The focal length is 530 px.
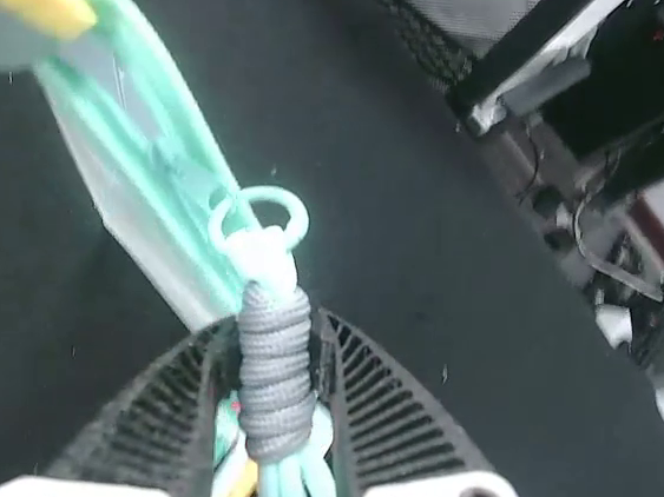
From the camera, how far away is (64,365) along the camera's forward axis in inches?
11.66

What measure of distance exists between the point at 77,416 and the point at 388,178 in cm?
27.5

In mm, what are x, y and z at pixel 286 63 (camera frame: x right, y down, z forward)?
(-37, -148, 427)

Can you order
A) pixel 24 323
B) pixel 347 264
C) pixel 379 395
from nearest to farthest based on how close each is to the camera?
pixel 379 395
pixel 24 323
pixel 347 264

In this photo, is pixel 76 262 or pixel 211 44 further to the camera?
pixel 211 44

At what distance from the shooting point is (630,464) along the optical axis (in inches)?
17.04

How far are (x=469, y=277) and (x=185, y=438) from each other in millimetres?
365

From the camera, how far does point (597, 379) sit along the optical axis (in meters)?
0.447

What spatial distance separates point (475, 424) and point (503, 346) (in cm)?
6.6

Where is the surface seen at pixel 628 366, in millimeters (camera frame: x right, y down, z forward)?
(252, 101, 467)

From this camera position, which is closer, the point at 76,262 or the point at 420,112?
the point at 76,262

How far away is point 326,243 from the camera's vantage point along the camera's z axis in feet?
1.272

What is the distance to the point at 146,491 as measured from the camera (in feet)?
0.244

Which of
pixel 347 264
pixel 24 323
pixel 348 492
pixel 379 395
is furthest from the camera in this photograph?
pixel 347 264

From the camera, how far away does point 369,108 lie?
0.445 meters

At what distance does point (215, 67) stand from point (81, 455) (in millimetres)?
361

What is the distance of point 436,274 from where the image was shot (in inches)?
16.42

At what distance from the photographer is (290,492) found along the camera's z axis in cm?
11.8

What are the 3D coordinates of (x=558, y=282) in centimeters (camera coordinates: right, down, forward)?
(19.3, 2.9, 46.4)

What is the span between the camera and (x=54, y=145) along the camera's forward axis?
33.2 centimetres

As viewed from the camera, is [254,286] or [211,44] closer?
[254,286]

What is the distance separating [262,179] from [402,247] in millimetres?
119

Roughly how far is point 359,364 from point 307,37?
387 millimetres
